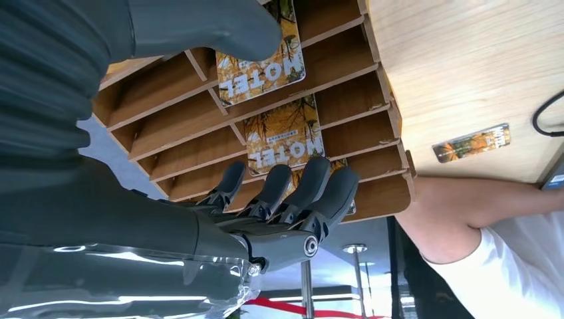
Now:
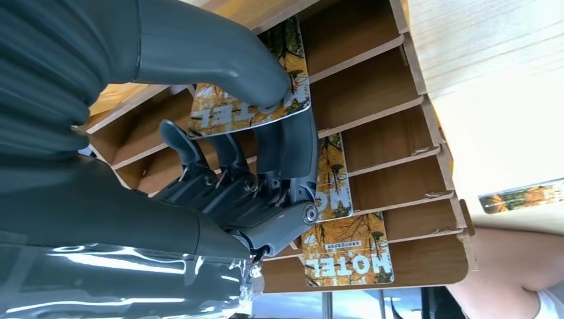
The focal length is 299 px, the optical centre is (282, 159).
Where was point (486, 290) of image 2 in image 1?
[437, 229]
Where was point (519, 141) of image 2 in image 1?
[464, 90]
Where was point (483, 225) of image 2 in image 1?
[438, 174]
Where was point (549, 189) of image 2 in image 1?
[490, 136]
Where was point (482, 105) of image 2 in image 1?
[430, 54]
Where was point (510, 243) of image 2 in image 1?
[459, 188]
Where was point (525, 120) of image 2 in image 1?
[468, 69]
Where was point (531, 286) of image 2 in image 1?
[475, 224]
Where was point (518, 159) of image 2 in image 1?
[463, 107]
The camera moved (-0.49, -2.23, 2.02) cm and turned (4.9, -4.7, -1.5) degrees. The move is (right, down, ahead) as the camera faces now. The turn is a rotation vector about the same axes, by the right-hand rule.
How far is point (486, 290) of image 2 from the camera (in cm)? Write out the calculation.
Same point in image 1: (437, 229)
Lens distortion: small
With the camera's turn undone = (437, 229) rotated by (-4.9, 4.7, 1.5) degrees = (472, 265)
Shift in y = 265 - 290 = -25 px
Pixels from centre = 265 - 159 = 106 px
Depth = (focal length · move down - pixels from centre · move ahead) / shift = (299 · (-2.23) - 106 · 2.02) / (-25) = (-666.77 - 214.12) / (-25) = -880.89 / (-25) = 35.2 cm
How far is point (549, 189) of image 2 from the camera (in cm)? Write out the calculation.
Same point in image 1: (490, 136)
Lens distortion: small
With the camera's turn undone = (490, 136) rotated by (-4.9, 4.7, 1.5) degrees = (528, 167)
Shift in y = 167 - 189 = -22 px
Pixels from centre = 167 - 159 = 8 px
Depth = (focal length · move down - pixels from centre · move ahead) / shift = (299 · (-2.23) - 8 · 2.02) / (-22) = (-666.77 - 16.16) / (-22) = -682.93 / (-22) = 31.0 cm
